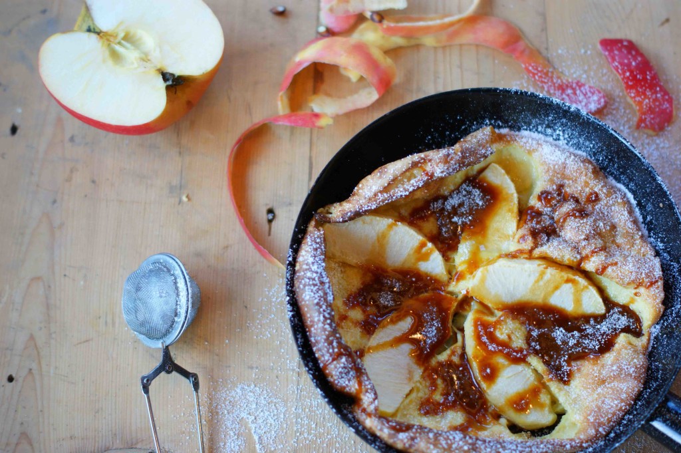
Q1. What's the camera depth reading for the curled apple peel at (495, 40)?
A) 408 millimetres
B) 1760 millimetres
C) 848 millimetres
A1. A

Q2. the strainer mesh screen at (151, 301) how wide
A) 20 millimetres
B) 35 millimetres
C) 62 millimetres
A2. B

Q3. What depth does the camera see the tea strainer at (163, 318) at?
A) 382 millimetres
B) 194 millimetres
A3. A

